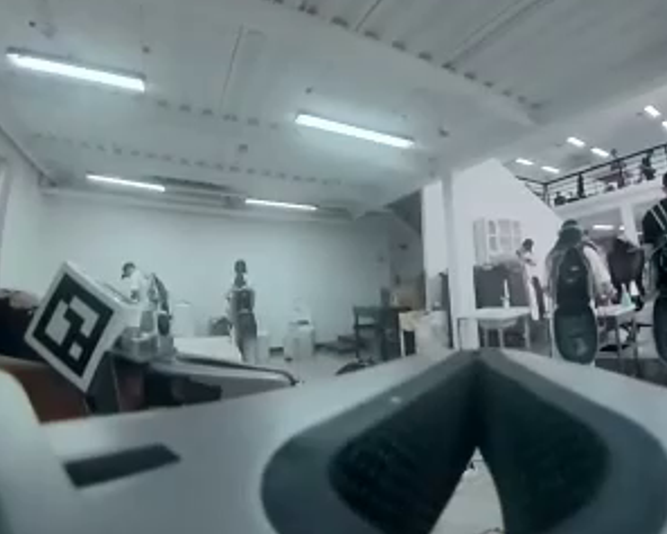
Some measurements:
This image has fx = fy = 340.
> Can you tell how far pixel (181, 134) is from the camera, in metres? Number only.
4.13
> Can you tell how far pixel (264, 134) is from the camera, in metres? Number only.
3.93
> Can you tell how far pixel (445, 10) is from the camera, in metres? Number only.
1.72
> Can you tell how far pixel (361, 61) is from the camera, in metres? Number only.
2.17
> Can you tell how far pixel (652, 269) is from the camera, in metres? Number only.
1.44
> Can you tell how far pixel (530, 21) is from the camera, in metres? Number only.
1.63
